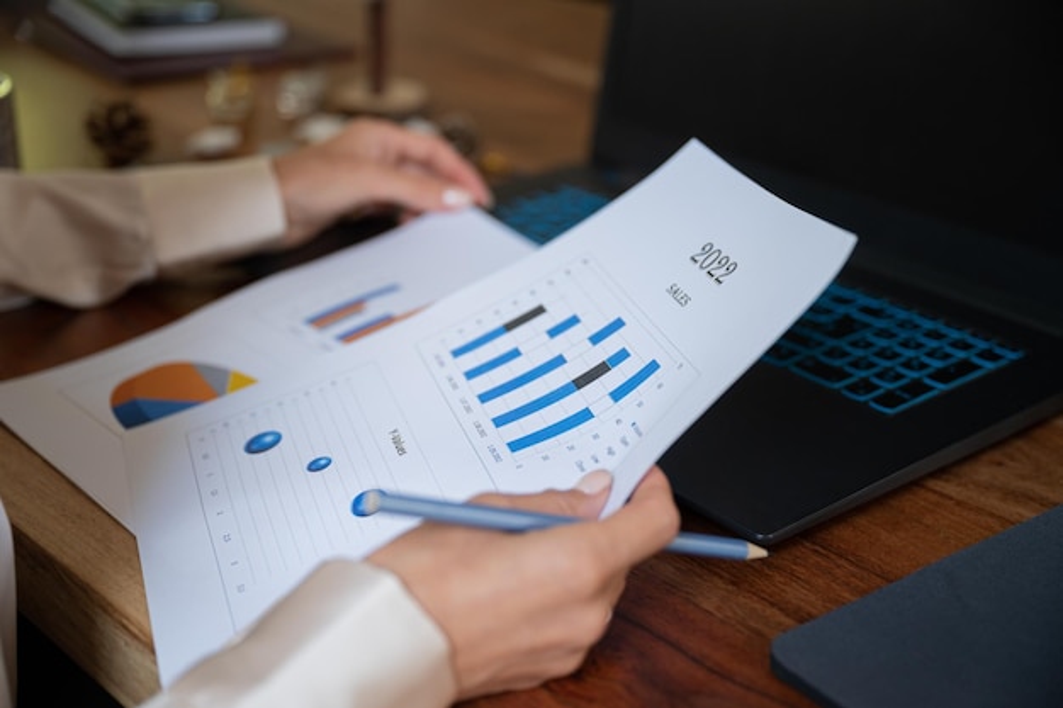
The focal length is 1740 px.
Q: How long does the white paper with graphs at x=476, y=396 measure from end to end? In cm, please. Round it.
A: It comes to about 30 cm.
Q: Work out how far the white paper with graphs at x=476, y=396 is from the laptop keyboard at x=827, y=328. In cm, please. Round it.
A: Close to 20 cm.
